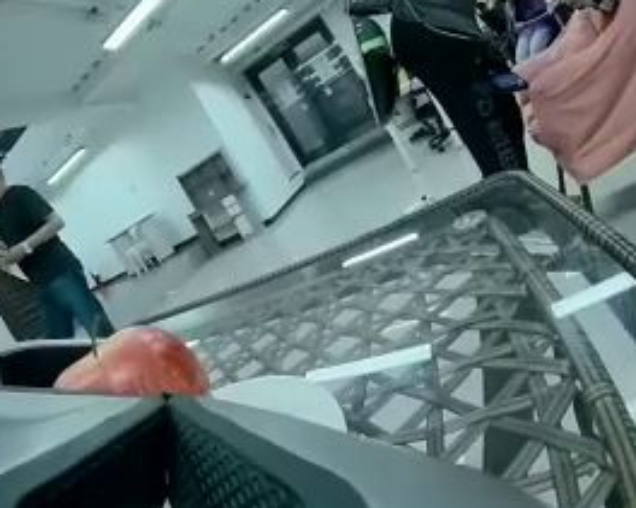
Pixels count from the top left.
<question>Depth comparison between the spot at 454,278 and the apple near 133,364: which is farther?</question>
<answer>the spot at 454,278</answer>
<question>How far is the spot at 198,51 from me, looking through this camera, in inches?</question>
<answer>184.0 in</answer>
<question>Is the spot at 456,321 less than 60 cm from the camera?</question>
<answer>yep</answer>
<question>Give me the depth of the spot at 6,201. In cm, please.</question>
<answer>154.5 cm</answer>
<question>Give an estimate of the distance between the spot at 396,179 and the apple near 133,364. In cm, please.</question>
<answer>391.4 cm</answer>
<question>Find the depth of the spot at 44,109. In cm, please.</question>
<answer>313.0 cm</answer>
